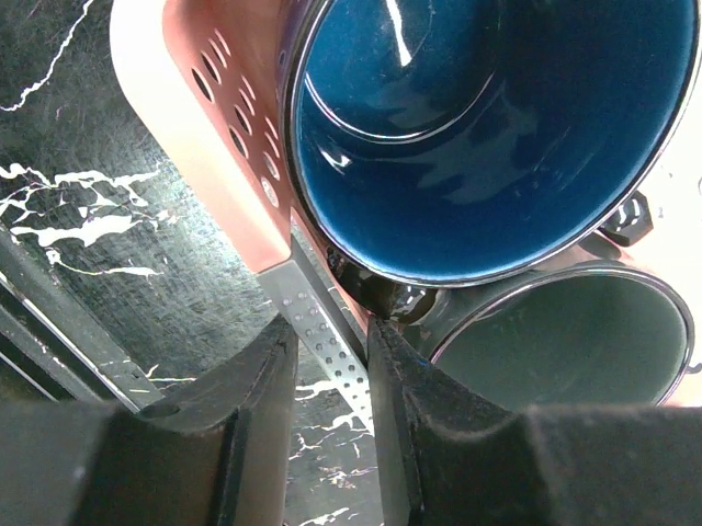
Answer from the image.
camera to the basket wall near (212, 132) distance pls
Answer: approximately 3.7 inches
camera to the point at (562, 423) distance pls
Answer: approximately 1.3 inches
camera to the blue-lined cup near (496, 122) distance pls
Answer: approximately 6.5 inches
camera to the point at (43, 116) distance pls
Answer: approximately 6.4 inches
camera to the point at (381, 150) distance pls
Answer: approximately 7.0 inches
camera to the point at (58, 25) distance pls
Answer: approximately 5.9 inches
